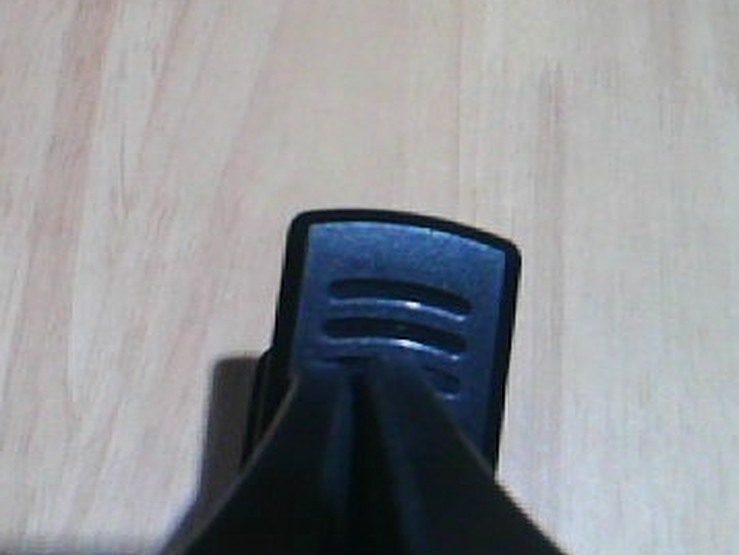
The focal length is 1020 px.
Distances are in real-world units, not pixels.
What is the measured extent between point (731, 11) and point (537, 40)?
0.053 metres

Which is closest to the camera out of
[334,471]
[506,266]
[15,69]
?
[334,471]

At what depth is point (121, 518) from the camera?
0.204m

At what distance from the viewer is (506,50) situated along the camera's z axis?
0.250m

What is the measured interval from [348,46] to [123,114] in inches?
2.24

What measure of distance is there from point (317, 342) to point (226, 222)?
0.100 metres

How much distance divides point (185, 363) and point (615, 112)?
0.118 metres

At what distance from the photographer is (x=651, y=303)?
0.230 metres

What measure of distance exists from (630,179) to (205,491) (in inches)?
4.69

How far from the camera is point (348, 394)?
0.349 feet

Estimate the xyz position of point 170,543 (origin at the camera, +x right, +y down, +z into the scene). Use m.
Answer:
(-0.038, 0.051, 0.202)

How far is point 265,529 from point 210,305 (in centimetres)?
14.1

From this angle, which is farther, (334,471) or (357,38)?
(357,38)

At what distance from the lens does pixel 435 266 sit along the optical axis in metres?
0.131

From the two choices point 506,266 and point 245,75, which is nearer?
point 506,266

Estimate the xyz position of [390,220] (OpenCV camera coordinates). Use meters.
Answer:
(0.003, -0.007, 0.132)

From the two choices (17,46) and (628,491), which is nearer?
(628,491)

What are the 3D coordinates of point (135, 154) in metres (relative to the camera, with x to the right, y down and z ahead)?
(-0.054, -0.028, 0.232)

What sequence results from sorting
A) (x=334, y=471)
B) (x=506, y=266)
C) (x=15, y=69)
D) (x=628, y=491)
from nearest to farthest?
(x=334, y=471)
(x=506, y=266)
(x=628, y=491)
(x=15, y=69)

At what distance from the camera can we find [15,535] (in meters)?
0.202

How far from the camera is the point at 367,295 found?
0.132 m

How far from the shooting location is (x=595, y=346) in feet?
0.739

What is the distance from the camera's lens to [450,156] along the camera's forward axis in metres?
0.238
